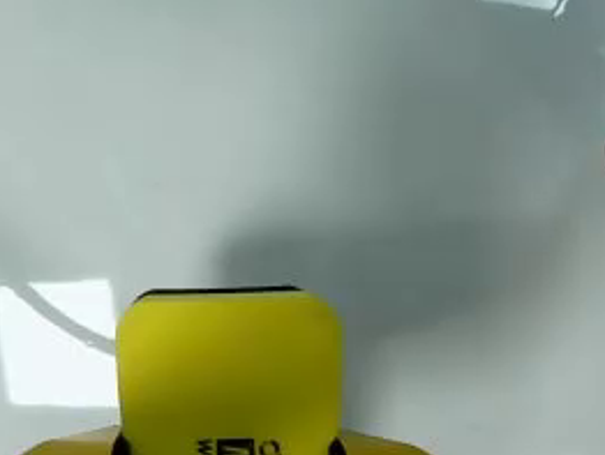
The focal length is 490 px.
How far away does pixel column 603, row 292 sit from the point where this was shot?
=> About 200 mm.
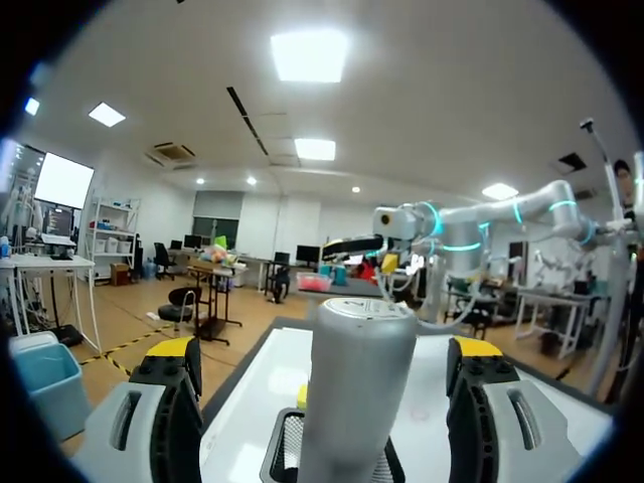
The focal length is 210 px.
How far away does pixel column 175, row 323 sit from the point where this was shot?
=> About 1347 mm.
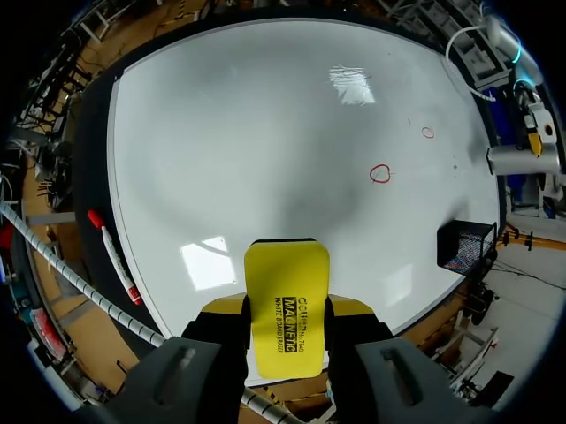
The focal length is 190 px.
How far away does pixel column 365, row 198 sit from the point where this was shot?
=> About 214 mm.
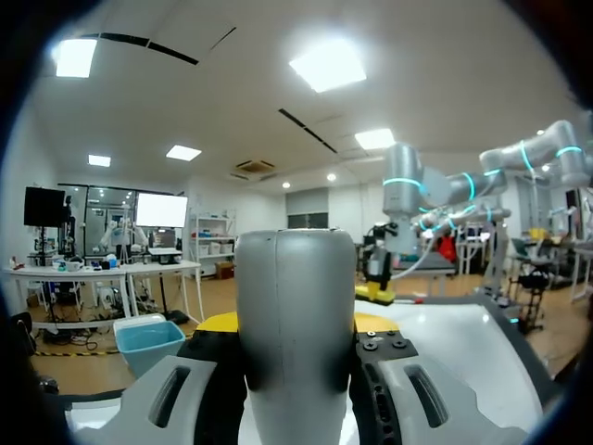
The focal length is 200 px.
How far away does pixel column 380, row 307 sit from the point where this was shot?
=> About 598 mm.
